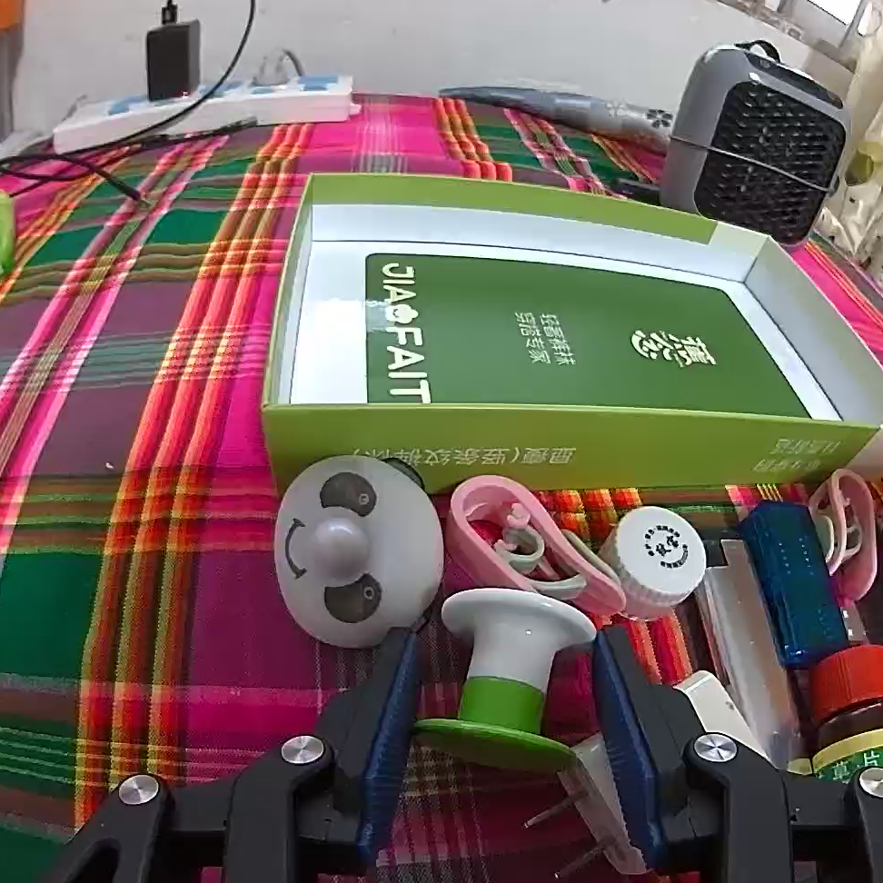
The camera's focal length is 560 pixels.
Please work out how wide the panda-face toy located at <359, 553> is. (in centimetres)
I'd estimate 4.0 centimetres.
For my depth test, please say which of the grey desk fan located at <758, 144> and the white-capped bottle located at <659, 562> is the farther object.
The grey desk fan, by depth.
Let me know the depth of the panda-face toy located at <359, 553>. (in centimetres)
Roughly 11.9 centimetres from the viewpoint.
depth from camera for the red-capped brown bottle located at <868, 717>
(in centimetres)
Estimated at 10.9 centimetres.
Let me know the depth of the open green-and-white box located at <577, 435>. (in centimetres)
Close to 14.4 centimetres.
